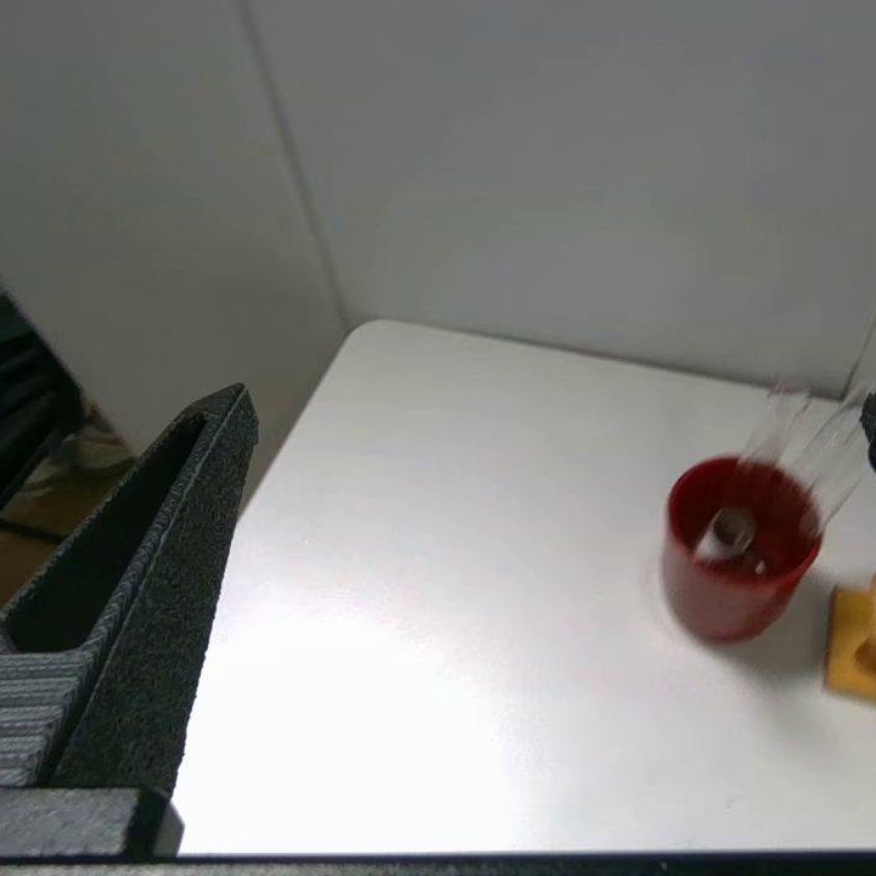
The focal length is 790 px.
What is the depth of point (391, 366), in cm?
65.0
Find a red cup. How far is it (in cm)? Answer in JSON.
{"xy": [730, 597], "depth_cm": 41.6}
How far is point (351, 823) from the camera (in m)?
0.43
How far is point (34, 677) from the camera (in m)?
0.07
